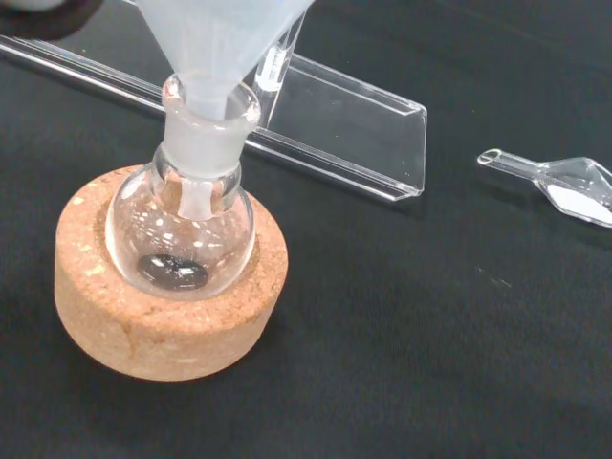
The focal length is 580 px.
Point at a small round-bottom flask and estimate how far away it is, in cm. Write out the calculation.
Location: (182, 231)
Opposite edges: (127, 181), (248, 198)
Size in pixels = sqrt((248 - 127)**2 + (198 - 181)**2) = 122 px
Physical size ~ 4.0 cm
Depth = focal length * physical size / size in pixels = 580 * 4.0 / 122 = 19.0 cm
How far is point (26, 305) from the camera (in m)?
0.199
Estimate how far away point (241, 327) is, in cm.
18.9
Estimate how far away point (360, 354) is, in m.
0.232
